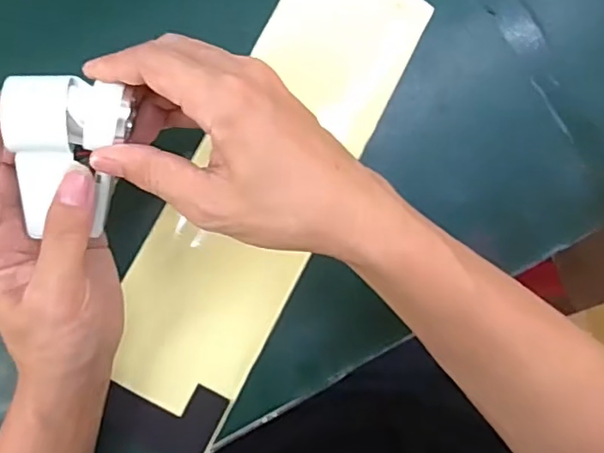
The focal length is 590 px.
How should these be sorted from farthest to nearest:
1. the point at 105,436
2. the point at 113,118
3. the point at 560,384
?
1. the point at 105,436
2. the point at 560,384
3. the point at 113,118

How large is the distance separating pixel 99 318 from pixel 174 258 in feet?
0.343

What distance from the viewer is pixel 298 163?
0.871 feet

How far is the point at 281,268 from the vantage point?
42.1 cm

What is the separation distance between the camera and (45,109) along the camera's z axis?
0.272 metres

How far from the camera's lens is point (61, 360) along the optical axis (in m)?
0.308

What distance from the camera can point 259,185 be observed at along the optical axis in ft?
0.871

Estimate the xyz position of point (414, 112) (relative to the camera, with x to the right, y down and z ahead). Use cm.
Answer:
(8.5, -8.8, 44.1)

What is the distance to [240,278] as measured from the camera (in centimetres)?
42.1

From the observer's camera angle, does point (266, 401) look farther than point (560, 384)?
Yes

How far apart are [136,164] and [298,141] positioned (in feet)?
0.264

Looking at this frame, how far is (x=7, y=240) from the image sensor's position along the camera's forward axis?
307 mm

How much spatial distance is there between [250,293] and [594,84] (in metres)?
0.311

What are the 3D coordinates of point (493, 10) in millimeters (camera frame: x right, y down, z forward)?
(151, -172, 450)

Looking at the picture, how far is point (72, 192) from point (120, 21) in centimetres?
18.5

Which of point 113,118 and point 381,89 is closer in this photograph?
point 113,118

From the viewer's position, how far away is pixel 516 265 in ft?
1.442

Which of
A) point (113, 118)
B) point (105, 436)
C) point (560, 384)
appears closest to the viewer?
point (113, 118)

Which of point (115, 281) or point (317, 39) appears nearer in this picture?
point (115, 281)

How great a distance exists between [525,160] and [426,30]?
124 millimetres

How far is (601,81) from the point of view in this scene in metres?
0.459

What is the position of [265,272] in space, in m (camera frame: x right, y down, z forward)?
(-0.027, 0.029, 0.421)
